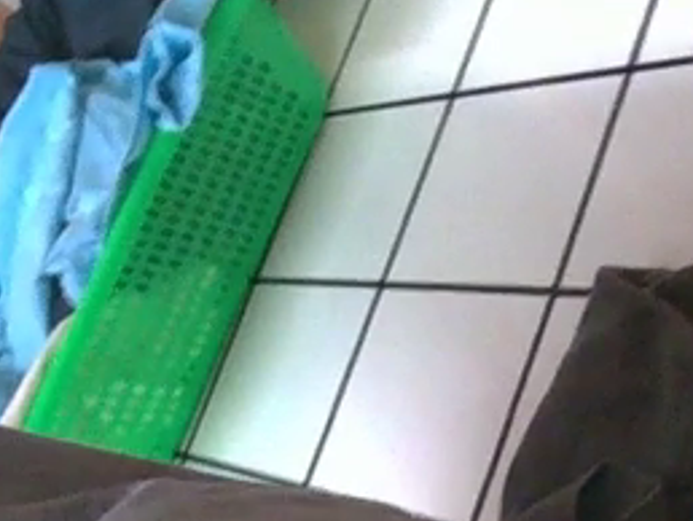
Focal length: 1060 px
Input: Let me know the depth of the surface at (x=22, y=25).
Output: 678 mm
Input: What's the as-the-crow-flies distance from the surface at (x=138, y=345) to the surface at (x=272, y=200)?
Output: 110 mm
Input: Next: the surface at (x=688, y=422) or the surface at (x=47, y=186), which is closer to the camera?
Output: the surface at (x=688, y=422)
